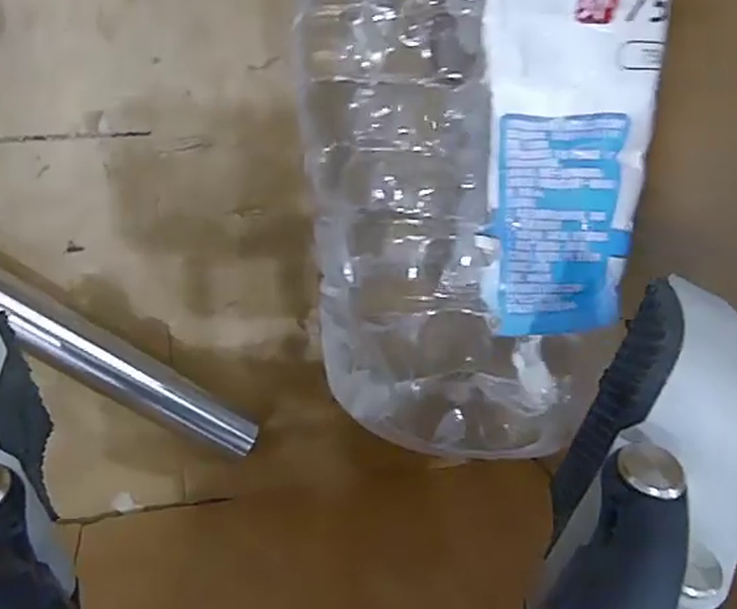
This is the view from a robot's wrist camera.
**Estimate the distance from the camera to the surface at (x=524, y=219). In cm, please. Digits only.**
13

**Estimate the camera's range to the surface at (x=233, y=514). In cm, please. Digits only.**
19

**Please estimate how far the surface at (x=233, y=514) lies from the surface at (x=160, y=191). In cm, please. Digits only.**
10

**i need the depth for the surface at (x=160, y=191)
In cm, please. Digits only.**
16

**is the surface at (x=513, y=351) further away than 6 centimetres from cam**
yep

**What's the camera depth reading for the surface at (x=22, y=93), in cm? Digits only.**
15

